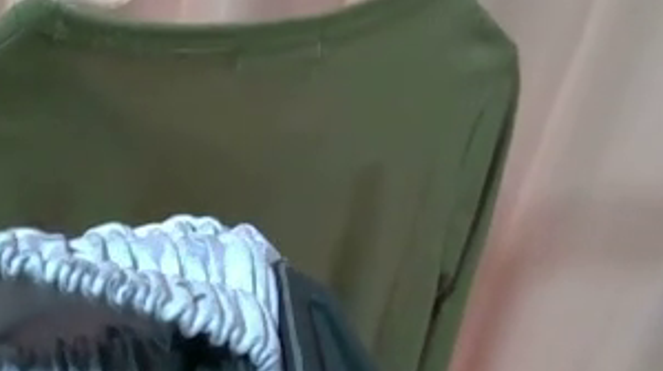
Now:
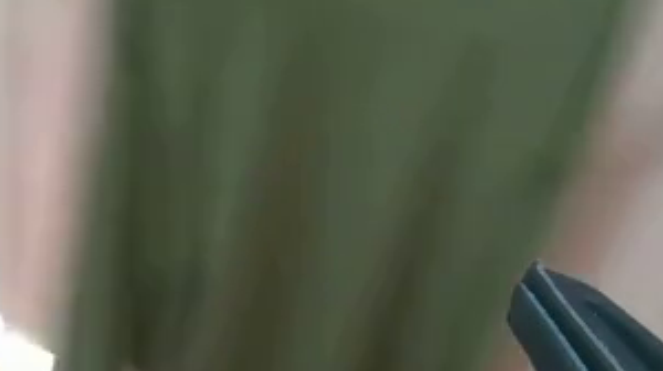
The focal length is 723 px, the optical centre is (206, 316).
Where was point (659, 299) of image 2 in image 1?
out of view
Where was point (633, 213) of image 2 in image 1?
[525, 313]
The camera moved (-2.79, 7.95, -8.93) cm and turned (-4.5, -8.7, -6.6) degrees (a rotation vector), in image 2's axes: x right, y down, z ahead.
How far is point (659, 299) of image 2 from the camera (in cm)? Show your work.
In image 1: out of view, so can't triangulate
Depth ~ 66.4 cm
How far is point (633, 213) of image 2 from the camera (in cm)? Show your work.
In image 1: (525, 313)
Lens distortion: small
With the camera's turn undone = (525, 313) rotated by (4.5, 8.7, 6.6) degrees = (669, 300)
Shift in y = 300 - 213 = 87 px
Pixels from centre = 300 - 316 = -16 px
Depth = (focal length * move down - pixels from centre * move ahead) / shift = (723 * 7.95 - (-16) * (-8.93)) / 87 = (5747.85 - 142.88) / 87 = 5604.97 / 87 = 64.4 cm
